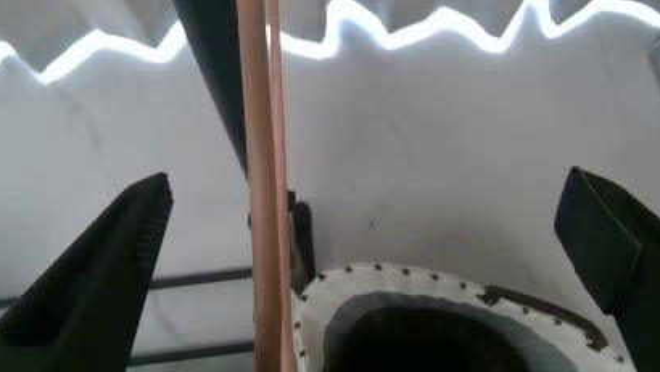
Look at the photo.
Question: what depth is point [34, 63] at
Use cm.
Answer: Somewhere near 107.4 cm.

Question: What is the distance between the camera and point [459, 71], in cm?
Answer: Roughly 119.5 cm from the viewpoint.

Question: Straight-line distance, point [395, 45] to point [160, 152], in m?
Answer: Close to 0.575 m.

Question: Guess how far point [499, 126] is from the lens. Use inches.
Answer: I'd say 46.0 in.

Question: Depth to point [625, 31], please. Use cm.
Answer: Its depth is about 120.4 cm.

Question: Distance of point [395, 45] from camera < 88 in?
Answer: yes

